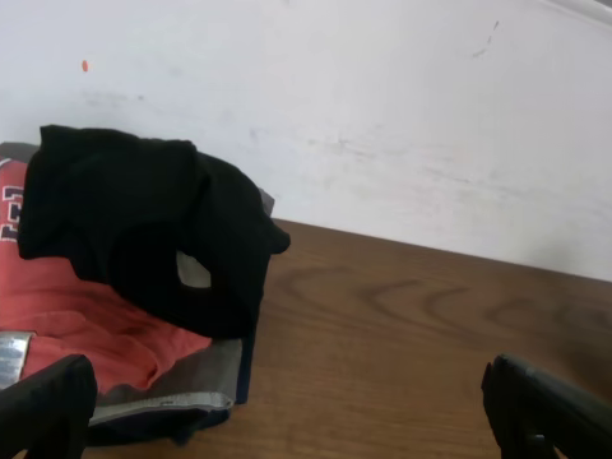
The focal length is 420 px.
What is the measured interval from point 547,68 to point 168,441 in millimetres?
514

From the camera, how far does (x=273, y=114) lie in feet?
1.459

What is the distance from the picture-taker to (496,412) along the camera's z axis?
0.093m

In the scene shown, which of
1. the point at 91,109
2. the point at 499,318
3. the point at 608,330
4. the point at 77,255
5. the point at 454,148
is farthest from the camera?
the point at 608,330

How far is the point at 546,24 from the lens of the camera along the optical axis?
383 mm

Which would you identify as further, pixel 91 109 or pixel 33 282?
pixel 91 109

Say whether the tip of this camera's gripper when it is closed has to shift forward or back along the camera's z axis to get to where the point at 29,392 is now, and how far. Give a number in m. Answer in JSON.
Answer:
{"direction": "back", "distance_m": 0.024}

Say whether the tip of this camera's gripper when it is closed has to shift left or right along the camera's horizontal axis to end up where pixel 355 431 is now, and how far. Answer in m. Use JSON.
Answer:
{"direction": "right", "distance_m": 0.056}

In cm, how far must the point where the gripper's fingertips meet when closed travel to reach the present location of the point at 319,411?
37.9

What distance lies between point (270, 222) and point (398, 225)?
0.896 ft

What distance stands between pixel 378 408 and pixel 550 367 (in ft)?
0.929

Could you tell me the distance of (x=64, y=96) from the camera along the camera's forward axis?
418mm

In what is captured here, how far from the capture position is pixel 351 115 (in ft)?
1.478

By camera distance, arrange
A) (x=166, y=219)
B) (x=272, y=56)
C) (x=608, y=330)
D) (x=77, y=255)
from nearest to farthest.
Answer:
(x=166, y=219), (x=77, y=255), (x=272, y=56), (x=608, y=330)

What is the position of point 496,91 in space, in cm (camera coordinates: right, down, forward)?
(19.8, -14.4, 43.5)

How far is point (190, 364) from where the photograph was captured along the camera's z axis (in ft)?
1.078

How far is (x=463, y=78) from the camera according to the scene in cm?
42.1

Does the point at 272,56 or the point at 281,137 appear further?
the point at 281,137

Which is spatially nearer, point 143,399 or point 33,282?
point 33,282

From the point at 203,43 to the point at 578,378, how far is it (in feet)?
2.109

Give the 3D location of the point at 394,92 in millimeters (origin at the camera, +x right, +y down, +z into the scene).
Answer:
(91, -142, 431)

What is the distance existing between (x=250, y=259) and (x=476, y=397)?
358 millimetres

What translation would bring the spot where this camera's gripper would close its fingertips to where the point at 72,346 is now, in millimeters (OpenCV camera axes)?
(-159, 47, 186)

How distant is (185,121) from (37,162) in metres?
0.181

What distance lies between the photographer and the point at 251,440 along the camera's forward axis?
15.74 inches

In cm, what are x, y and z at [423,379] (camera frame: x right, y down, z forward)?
(14.2, 18.1, 50.4)

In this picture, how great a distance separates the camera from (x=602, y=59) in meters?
0.413
